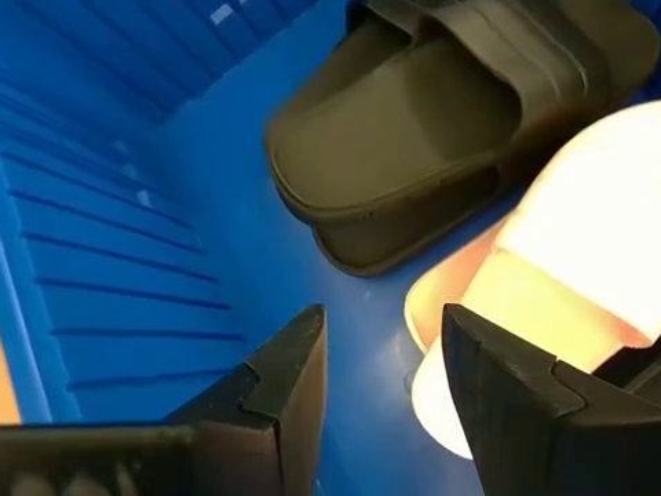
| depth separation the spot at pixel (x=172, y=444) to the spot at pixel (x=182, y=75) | 42.2cm |
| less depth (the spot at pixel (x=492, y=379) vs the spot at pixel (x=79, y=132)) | the spot at pixel (x=492, y=379) |
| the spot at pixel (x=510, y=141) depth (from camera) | 26.0cm |
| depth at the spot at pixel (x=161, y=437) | 3.5cm |
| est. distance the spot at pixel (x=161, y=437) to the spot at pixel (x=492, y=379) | 6.0cm |
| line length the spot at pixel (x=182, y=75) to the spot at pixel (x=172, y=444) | 48.2cm |
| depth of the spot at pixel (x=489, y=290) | 26.7cm |
